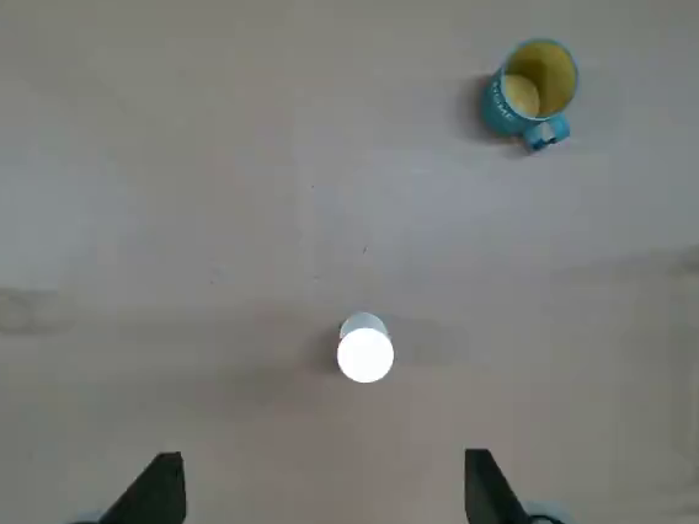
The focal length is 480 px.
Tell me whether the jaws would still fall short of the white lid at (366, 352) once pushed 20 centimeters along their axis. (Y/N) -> Y
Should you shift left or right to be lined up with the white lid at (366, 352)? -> right
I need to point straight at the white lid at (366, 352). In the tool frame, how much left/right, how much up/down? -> 1.8 centimeters to the right, 4.6 centimeters down
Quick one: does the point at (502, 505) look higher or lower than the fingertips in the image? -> lower
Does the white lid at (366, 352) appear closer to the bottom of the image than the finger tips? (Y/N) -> N
